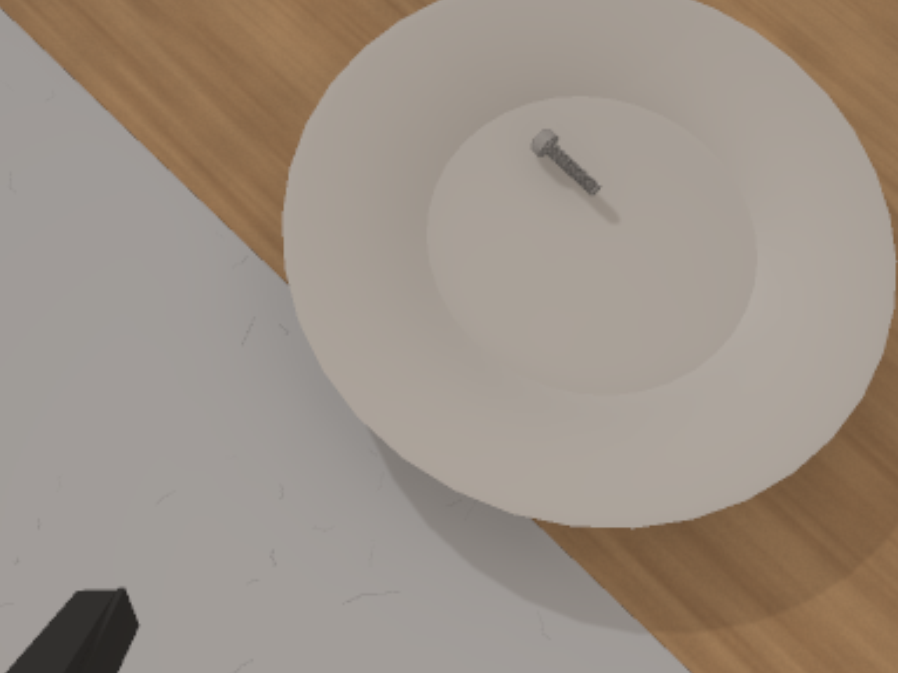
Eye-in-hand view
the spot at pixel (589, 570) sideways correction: right: 0.5 cm
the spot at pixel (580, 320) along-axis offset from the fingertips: 13.4 cm
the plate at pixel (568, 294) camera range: 26.5 cm
